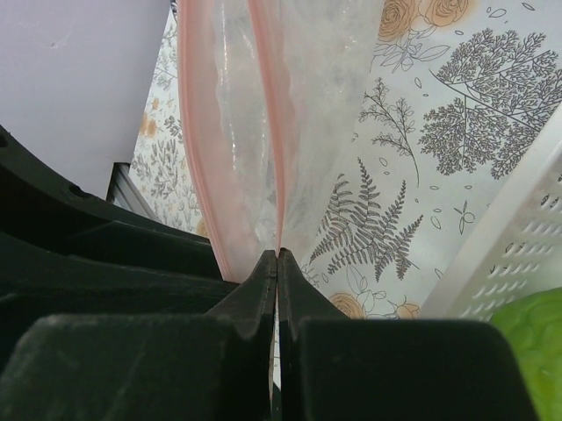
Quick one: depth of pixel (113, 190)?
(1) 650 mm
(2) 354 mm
1
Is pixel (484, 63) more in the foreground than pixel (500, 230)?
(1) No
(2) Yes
1
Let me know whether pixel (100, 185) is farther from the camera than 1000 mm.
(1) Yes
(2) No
2
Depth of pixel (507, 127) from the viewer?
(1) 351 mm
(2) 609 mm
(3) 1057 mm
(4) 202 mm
4
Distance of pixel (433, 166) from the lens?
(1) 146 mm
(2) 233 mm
2
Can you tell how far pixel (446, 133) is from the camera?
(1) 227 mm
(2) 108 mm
1
